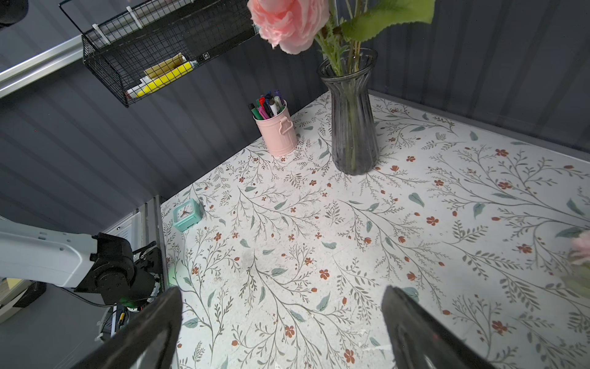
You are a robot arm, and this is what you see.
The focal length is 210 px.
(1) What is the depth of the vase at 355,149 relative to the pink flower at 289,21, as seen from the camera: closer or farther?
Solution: Farther.
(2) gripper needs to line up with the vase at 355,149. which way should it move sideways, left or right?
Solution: Right.
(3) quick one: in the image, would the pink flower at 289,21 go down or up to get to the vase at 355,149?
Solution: Down.
